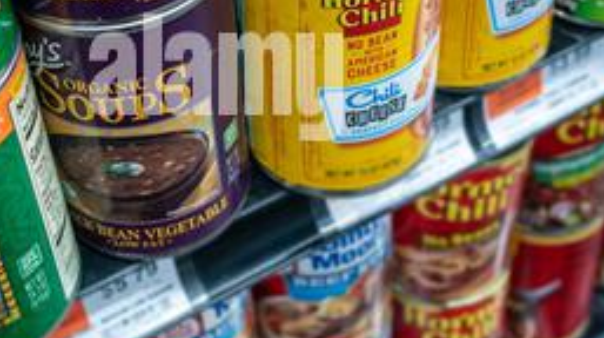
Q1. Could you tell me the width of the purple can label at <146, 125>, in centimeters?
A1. Close to 8.1 centimetres.

